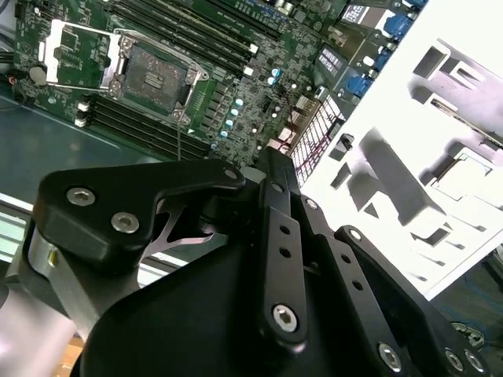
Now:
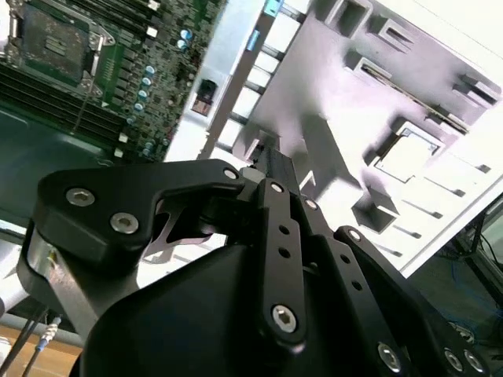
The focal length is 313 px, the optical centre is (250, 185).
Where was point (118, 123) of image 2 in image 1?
[202, 148]
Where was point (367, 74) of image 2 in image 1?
[435, 107]
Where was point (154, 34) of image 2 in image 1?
[250, 73]
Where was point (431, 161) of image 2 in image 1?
[483, 181]
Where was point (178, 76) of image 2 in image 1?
[264, 108]
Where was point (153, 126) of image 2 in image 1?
[233, 150]
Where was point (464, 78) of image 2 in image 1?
out of view
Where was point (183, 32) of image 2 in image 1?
[274, 70]
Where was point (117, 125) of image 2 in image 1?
[201, 150]
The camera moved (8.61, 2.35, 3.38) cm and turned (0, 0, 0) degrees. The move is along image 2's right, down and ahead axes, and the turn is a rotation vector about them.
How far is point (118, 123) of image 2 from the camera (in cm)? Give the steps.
Match in image 1: (202, 148)
Lens distortion: small
Corrected for the turn = (202, 148) rotated by (0, 0, 0) degrees = (202, 148)
Shift in x = 202 - 118 = 84 px
Pixels from centre = 202 - 250 = -48 px
Depth = (focal length * move right - pixels from centre * move ahead) / shift = (313 * 8.61 - (-48) * 3.38) / 84 = (2694.93 - (-162.24)) / 84 = 2857.17 / 84 = 34.0 cm
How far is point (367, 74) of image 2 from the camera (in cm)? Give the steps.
Match in image 1: (435, 107)
Lens distortion: small
Corrected for the turn = (435, 107) rotated by (0, 0, 0) degrees = (435, 107)
Shift in x = 435 - 367 = 68 px
Pixels from centre = 435 - 250 = 185 px
Depth = (focal length * move right - pixels from centre * move ahead) / shift = (313 * 8.61 - 185 * 3.38) / 68 = (2694.93 - 625.3) / 68 = 2069.63 / 68 = 30.4 cm
